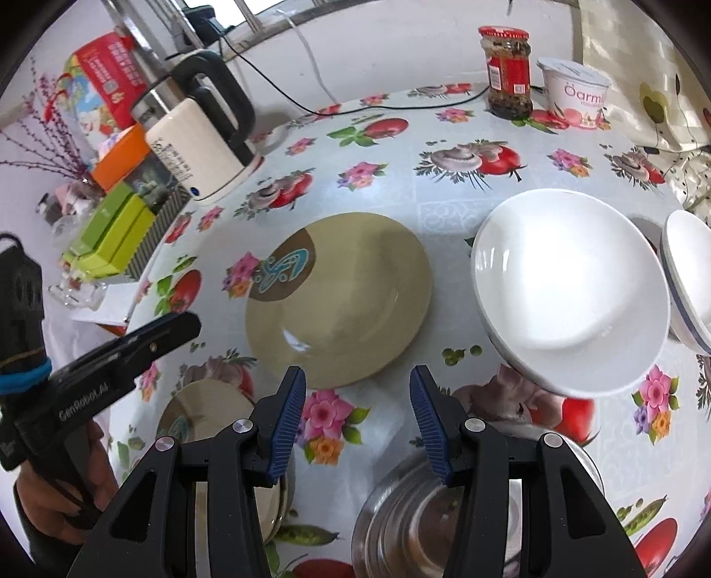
> What is the distance between the counter @ column 445, row 186 and the lone plate @ column 346, row 306, measured point to point (centimetres)?
The actual distance between the counter @ column 445, row 186 and the lone plate @ column 346, row 306 is close to 15.1 cm.
> need width of the lone plate @ column 346, row 306
(in centimetres)
In reality, the lone plate @ column 346, row 306 is 14.7 cm wide.
> Depth comparison between the counter @ column 445, row 186 and the lone plate @ column 346, row 306: which is farther?
Comparing how far the counter @ column 445, row 186 and the lone plate @ column 346, row 306 are from the camera, the farther is the counter.
